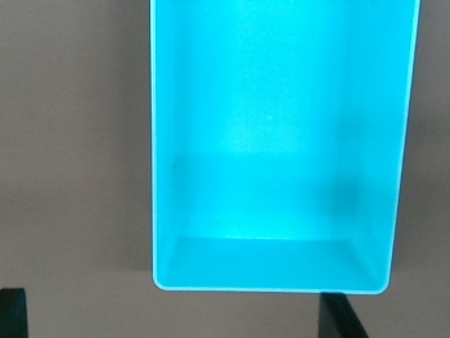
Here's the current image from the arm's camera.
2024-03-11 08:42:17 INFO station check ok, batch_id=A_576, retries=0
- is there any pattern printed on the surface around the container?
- no, it's a plain grey-brown with just some soft shading.
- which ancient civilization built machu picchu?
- machu picchu was built by the inca in the 15th century.
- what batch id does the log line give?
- A_576
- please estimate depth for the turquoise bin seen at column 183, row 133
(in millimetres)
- 554 mm
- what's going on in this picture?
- a camera looks down into an empty bright blue plastic bin sitting on a grey-brown surface, with two dark gripper fingers poking in at the bottom.
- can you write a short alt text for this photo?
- an empty bright blue bin on a plain grey-brown surface, with dark gripper tips at the bottom edge.
